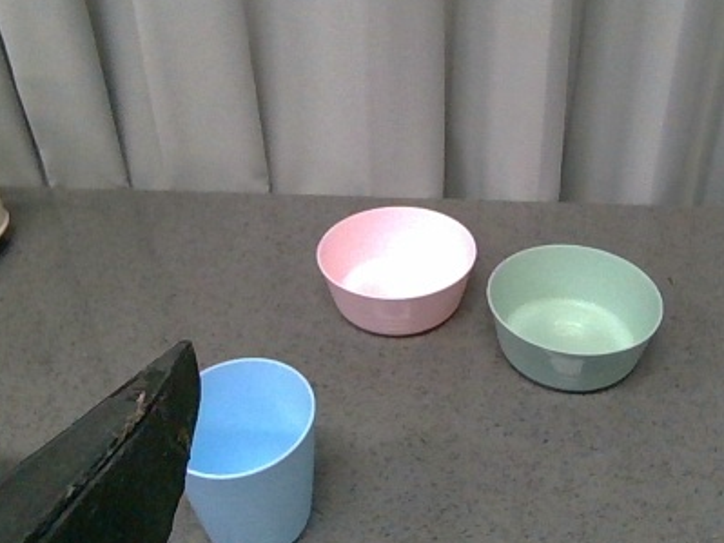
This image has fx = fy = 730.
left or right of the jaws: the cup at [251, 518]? left
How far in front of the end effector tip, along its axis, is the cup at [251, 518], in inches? 5.9 inches
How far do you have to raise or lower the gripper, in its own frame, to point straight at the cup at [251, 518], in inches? down: 9.5 inches
